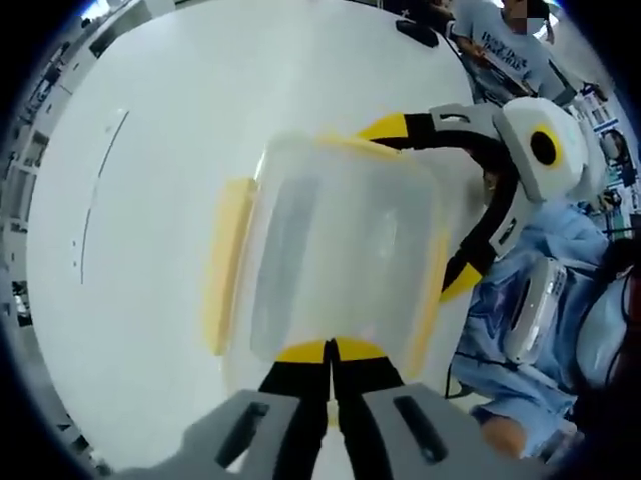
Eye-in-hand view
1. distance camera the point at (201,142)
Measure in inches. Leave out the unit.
7.6
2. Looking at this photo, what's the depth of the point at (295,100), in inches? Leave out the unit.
8.2
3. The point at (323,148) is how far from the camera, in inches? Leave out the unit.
8.2
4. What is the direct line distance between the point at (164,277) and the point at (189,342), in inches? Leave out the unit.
3.0
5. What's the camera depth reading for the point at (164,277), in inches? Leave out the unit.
7.1
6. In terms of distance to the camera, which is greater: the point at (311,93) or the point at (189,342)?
point at (311,93)
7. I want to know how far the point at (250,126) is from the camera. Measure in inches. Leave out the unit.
7.9
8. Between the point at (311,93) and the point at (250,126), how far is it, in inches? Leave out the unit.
3.3
